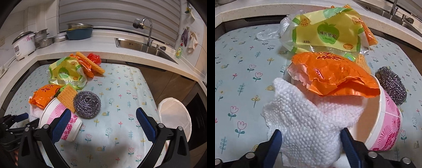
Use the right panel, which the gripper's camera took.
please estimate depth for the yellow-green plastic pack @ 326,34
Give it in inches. About 9.0 inches.
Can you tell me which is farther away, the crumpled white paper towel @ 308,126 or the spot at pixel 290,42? the spot at pixel 290,42
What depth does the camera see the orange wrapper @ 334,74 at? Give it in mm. I'd estimate 110 millimeters.
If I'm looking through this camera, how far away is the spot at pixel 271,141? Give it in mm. Depth: 84 millimeters.
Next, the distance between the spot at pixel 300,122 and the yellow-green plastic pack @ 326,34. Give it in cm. About 18.2 centimeters apart.
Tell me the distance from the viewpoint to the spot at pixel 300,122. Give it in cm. Roughly 11.0 centimeters.
